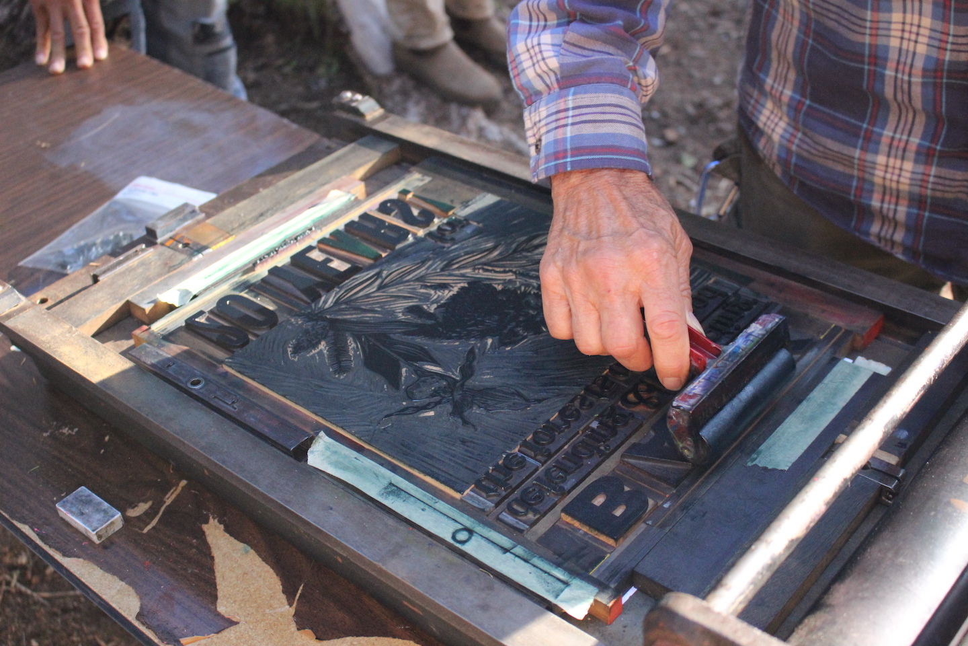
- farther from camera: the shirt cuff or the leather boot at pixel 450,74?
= leather boot
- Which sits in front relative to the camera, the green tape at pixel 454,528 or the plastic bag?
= green tape
